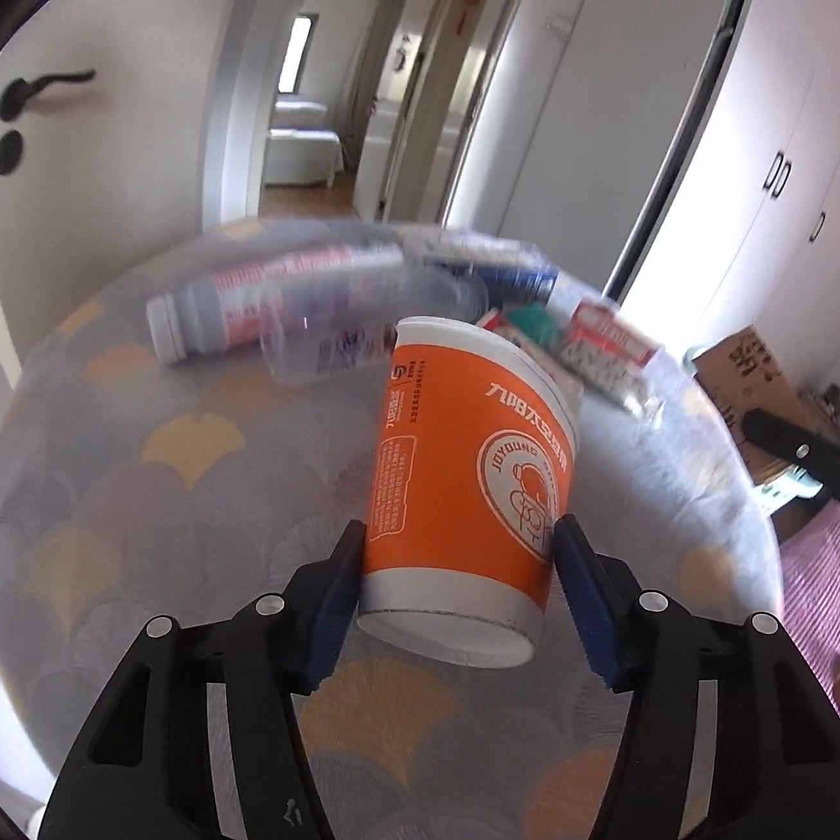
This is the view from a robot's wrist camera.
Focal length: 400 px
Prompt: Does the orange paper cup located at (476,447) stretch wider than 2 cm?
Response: yes

